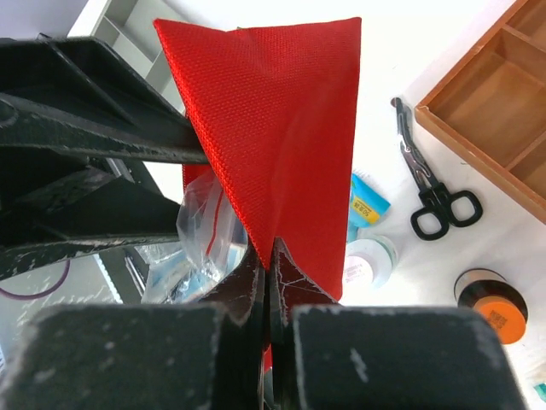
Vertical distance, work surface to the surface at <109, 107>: 27.0 centimeters
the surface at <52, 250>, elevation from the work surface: 27.4 centimeters
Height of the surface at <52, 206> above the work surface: 26.7 centimeters
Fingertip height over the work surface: 22.4 centimeters
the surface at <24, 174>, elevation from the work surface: 27.5 centimeters
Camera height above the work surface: 35.8 centimeters
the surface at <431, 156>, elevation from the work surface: 0.0 centimeters
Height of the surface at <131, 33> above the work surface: 0.0 centimeters
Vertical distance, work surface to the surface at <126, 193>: 23.7 centimeters
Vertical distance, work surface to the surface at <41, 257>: 27.6 centimeters
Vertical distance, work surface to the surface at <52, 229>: 27.3 centimeters
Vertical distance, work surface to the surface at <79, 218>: 26.2 centimeters
